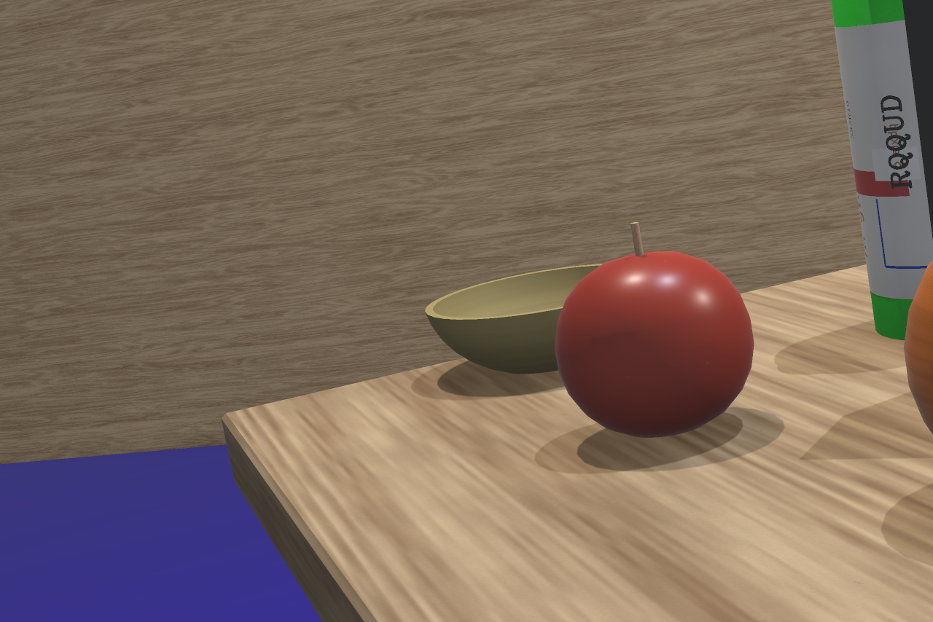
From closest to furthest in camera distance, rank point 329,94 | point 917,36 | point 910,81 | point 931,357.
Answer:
point 931,357
point 917,36
point 910,81
point 329,94

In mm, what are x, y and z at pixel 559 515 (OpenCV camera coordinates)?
(25, 56, 462)

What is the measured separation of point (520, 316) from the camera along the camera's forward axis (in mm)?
608

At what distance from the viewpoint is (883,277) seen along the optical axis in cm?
58.9

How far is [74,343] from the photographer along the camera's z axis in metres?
4.411

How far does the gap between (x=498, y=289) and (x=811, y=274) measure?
10.375ft

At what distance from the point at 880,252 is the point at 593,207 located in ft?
10.845

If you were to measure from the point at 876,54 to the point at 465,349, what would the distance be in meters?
0.183

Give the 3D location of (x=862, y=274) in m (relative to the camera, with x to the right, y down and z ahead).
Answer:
(0.168, -0.016, 0.713)

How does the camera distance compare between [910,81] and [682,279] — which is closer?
[682,279]

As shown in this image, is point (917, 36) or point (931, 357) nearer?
point (931, 357)

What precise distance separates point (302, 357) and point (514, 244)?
0.640 meters

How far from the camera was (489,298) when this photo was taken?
0.687 m

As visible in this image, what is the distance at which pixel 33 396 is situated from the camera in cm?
449.0

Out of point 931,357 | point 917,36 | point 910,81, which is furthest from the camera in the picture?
point 910,81

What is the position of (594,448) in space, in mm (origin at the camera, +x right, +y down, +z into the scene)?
(40, 43, 522)

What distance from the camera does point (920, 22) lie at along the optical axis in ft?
1.579

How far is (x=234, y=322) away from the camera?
424.7cm

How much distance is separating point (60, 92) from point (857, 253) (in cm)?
200.7

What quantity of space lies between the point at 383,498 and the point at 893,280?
20.1 cm

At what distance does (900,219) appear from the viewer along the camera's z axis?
0.575 meters

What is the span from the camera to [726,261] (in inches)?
150.13

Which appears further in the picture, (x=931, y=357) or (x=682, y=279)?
(x=682, y=279)
